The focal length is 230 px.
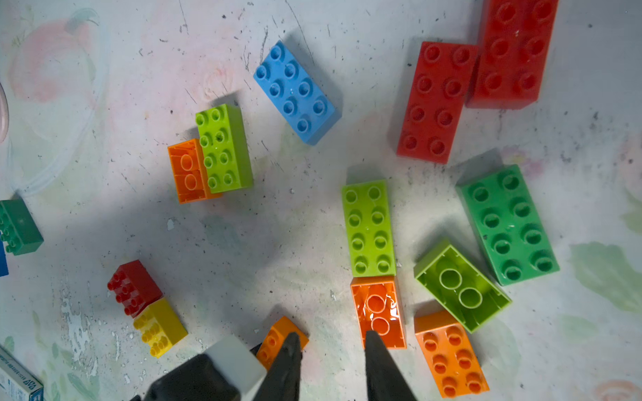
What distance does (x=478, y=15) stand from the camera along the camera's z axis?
0.145m

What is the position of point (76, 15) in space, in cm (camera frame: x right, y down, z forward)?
(-27.7, -19.5, 27.8)

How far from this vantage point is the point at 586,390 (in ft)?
0.478

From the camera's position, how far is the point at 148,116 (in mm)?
255

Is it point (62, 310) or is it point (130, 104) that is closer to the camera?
point (130, 104)

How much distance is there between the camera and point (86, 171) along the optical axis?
0.303 metres

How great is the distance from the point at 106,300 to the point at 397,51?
0.435 meters

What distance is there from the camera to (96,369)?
34.5 centimetres

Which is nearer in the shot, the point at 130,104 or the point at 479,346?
the point at 479,346

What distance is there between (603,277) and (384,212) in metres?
0.136

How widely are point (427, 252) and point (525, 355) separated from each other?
0.298 feet

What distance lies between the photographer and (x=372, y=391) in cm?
7.8

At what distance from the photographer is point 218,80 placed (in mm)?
218

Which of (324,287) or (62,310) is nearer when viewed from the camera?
(324,287)

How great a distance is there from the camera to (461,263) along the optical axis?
0.486 ft

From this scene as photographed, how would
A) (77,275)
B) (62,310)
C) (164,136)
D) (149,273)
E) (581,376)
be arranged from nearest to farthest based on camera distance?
(581,376)
(164,136)
(149,273)
(77,275)
(62,310)

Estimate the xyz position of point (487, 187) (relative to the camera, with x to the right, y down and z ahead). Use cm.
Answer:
(10.0, -0.7, 13.9)

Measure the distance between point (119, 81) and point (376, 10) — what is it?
278 millimetres

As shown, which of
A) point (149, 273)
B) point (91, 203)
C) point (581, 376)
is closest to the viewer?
point (581, 376)

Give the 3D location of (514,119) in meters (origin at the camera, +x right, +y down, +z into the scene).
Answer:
(0.121, -0.047, 0.144)

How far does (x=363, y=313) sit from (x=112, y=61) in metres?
0.352

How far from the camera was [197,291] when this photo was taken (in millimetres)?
256

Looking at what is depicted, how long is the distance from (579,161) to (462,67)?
0.087m
